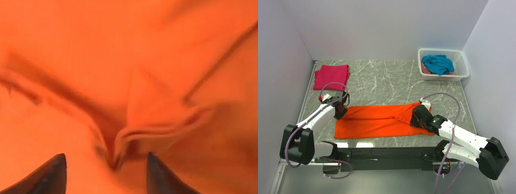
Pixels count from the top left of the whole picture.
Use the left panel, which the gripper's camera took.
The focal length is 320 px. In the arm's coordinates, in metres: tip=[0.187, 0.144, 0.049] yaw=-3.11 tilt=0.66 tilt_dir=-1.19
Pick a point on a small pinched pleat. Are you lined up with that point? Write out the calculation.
Small pinched pleat: pixel (122, 143)
Where the gripper would land if it went straight down: (122, 142)
Error right in the picture ≈ 0.000 m
Error up in the picture ≈ -0.001 m
Picture right, in the arm's axes = (cos(yaw), sin(yaw)) = (cos(-3.11), sin(-3.11)) = (-1.000, -0.032)
Picture up, in the arm's axes = (-sin(yaw), cos(yaw)) = (0.032, -1.000)
Move = error right * picture right + error up * picture up = 0.000 * (-1.000, -0.032) + (-0.001) * (0.032, -1.000) = (0.000, 0.001) m
New position = tip + move = (0.187, 0.144) + (0.000, 0.001) = (0.187, 0.145) m
Length of the move = sqrt(0.000^2 + 0.001^2) = 0.001 m
Lined up (within 0.02 m)? 0.001 < 0.02, so yes
